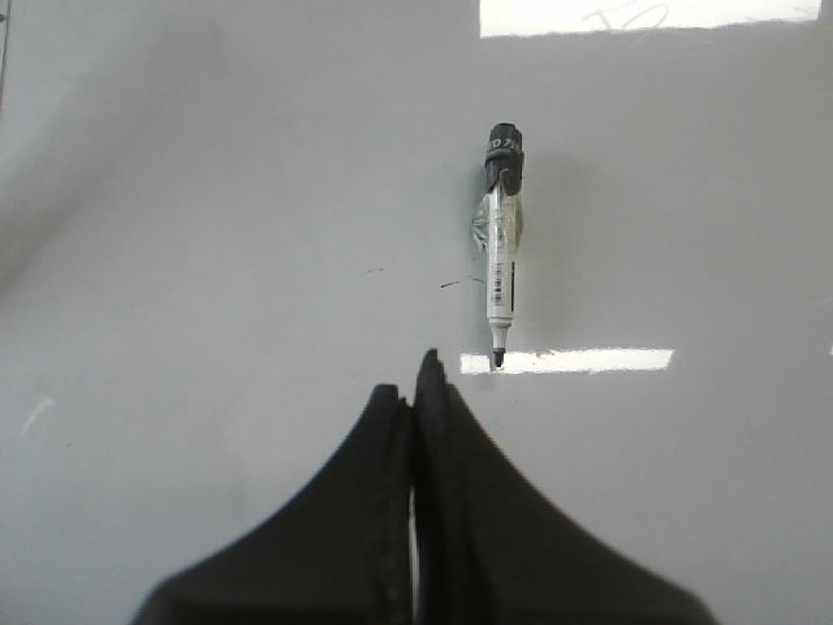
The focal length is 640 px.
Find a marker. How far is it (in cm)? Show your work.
Location: (504, 155)
Edge pixels: (499, 366), (504, 124)
Span in the image = sqrt((504 - 499)**2 + (366 - 124)**2) = 242 px
Physical span ~ 13.7 cm
Distance from the camera = focal length * physical span / span in the image = 640 * 13.7 / 242 = 36.2 cm
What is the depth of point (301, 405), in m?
0.363
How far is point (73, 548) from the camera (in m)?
0.348
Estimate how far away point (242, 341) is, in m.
0.370
